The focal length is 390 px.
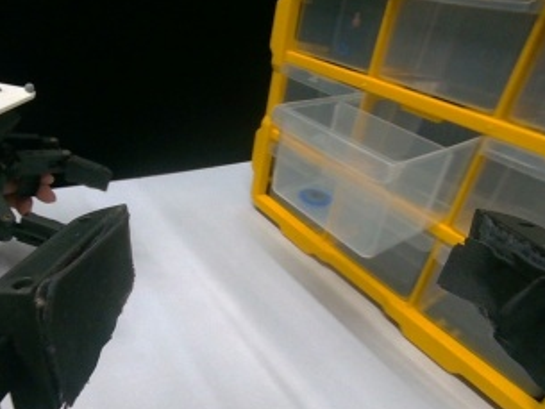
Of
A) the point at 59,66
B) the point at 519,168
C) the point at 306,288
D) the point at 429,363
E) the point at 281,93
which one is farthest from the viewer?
the point at 59,66

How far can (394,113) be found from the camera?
0.37 m

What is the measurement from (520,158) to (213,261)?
0.30 m

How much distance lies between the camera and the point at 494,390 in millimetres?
323

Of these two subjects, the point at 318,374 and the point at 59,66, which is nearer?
the point at 318,374

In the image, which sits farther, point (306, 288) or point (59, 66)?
point (59, 66)

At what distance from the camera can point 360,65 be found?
382mm

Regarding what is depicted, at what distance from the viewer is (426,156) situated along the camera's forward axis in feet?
0.89

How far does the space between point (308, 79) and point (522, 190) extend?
0.23 metres

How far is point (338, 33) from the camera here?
39.6cm

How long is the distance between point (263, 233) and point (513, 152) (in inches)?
11.62

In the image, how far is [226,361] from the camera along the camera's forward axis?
1.065ft

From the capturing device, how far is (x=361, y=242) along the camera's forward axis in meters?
0.29

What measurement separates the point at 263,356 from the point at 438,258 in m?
0.17

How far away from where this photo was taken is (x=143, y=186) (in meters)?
0.55

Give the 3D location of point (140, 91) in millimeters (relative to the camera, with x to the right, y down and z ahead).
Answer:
(-264, -225, 764)

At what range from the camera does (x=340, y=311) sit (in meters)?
0.40

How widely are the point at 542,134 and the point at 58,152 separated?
0.39 metres

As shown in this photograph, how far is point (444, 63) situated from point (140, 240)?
354 millimetres

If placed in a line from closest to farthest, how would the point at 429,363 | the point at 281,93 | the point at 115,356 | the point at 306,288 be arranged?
the point at 115,356, the point at 429,363, the point at 306,288, the point at 281,93

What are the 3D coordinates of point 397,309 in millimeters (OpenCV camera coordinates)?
(122, 103, 385)

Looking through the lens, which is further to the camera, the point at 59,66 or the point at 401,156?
the point at 59,66

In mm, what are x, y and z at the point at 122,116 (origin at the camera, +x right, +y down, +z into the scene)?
(-302, -176, 769)
